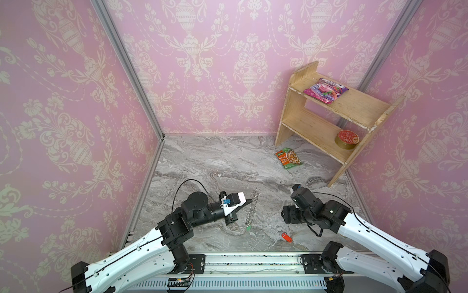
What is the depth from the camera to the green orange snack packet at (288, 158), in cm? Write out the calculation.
Edges: (282, 148), (294, 167)
True size ≈ 14.4 cm
Apparent size = √((294 - 282)² + (167 - 148)²) = 22 px
Focal length ≈ 180 px
Distance from the camera = focal length × true size / apparent size = 180 × 14.4 / 22 = 117.8 cm
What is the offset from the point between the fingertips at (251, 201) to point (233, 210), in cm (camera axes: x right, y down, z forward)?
-5.9, 0.2, -9.3
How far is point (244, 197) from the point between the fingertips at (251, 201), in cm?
11.2
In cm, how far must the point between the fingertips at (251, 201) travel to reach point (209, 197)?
17.8
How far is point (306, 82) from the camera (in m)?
0.861
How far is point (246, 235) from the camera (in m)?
0.826
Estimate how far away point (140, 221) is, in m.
0.869
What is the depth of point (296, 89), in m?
0.832
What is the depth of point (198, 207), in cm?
48.1
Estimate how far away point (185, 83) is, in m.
0.991
